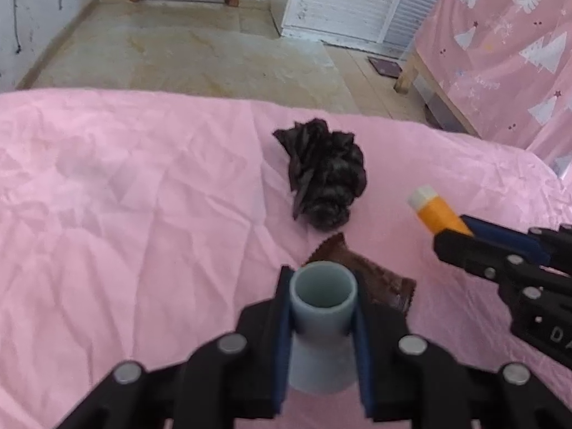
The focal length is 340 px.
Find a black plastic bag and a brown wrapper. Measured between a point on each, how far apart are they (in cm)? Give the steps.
Black plastic bag: at (326, 168), depth ≈ 17.6 cm
Brown wrapper: at (387, 289), depth ≈ 16.3 cm
Gap in the image plane ≈ 6.7 cm
Depth gap = 17.6 - 16.3 = 1.3 cm
Straight-line distance = √(gap in the image plane² + depth gap²) = √(6.7² + 1.3²) = 6.8 cm
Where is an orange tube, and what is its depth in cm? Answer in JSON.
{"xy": [431, 208], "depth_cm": 17.7}
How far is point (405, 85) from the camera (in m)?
2.04
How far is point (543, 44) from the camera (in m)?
1.18
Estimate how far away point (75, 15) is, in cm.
160.3
